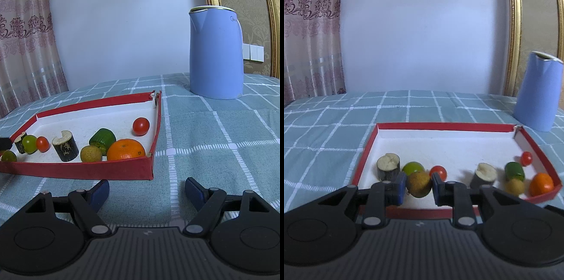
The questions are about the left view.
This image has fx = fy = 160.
Work out whether the checked tablecloth @ (235, 140) or the blue kettle @ (216, 56) is the more distant one.
blue kettle
In terms of depth, which comes first from the camera: the surface at (95, 57) or the tray @ (84, 170)?
tray @ (84, 170)
How far off is the blue kettle @ (216, 56) from the tray @ (84, 170) (inches)? Round it. Number only.
13
What is the range offset of the surface at (241, 24) behind the surface at (45, 131) (inches)? Round it. Number only.
9
Compare the surface at (203, 87) with the surface at (175, 39): which one is closer to the camera?
surface at (203, 87)
I want to know how far the surface at (45, 131) is from the checked tablecloth @ (235, 140). In inches, please. Round it. Number only.
15
Is the surface at (165, 60) further back in the scene than the surface at (210, 142)?
Yes.
